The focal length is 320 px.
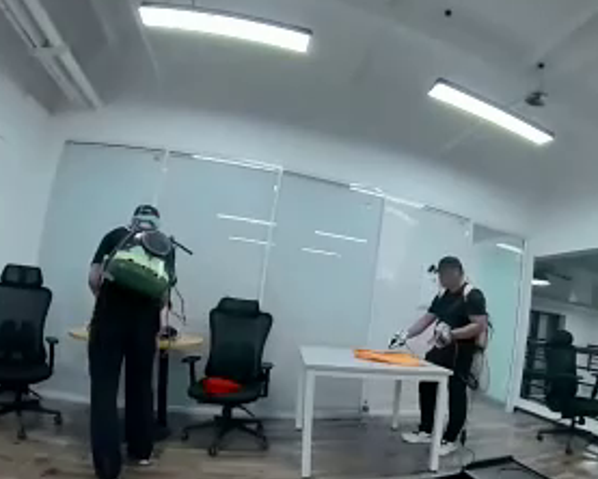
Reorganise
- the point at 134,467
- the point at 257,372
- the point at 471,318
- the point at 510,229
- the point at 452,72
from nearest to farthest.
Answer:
1. the point at 134,467
2. the point at 471,318
3. the point at 257,372
4. the point at 452,72
5. the point at 510,229

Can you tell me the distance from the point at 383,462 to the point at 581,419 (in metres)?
2.086

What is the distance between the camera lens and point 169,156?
10.703 feet

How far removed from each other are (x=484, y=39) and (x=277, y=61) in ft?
6.545

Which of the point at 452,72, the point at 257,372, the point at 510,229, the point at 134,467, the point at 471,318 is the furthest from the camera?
the point at 510,229

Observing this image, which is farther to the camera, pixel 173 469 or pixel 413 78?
pixel 413 78

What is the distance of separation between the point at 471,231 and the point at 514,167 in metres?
1.196

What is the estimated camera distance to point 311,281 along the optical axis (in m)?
3.145

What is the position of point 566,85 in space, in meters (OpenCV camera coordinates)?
(2.516, -1.798, 2.603)

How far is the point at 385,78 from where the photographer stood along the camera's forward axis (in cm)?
336.6

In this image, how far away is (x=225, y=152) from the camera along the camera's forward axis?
333.2 centimetres

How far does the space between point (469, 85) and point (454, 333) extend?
257.6 cm

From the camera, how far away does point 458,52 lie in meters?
2.620

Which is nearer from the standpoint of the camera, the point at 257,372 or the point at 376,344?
the point at 257,372

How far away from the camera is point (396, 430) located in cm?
252.8

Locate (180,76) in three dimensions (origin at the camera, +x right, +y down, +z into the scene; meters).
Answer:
(-1.248, -1.650, 3.444)

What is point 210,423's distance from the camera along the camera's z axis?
246.1 centimetres

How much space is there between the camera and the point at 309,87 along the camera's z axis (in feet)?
11.709

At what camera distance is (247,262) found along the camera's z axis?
3.121 metres

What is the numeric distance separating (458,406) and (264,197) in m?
2.554

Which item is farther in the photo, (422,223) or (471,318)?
(422,223)

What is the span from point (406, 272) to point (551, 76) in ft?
8.395

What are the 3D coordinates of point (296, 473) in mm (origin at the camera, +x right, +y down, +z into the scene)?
(-107, 1430, 1754)
